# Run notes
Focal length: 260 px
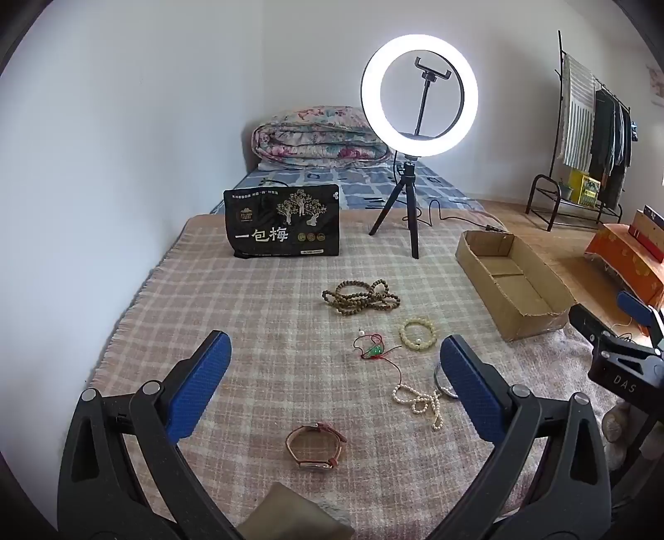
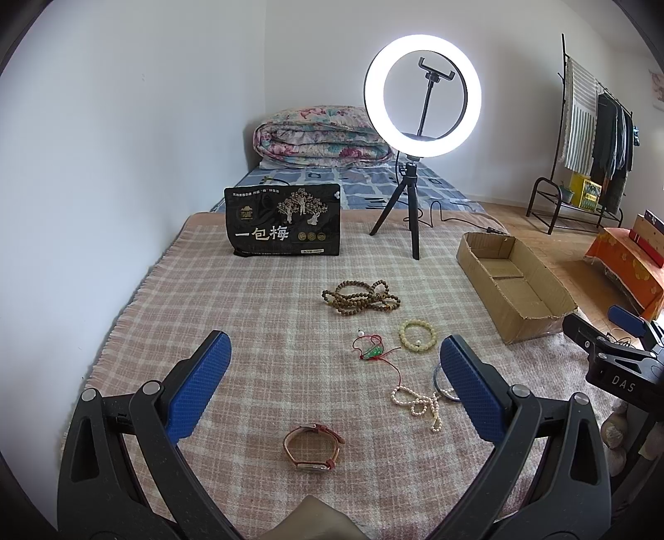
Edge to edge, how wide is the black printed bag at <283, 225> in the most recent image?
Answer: It measures about 0.141 metres.
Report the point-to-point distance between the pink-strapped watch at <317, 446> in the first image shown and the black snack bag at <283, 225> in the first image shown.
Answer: About 0.404 metres apart.
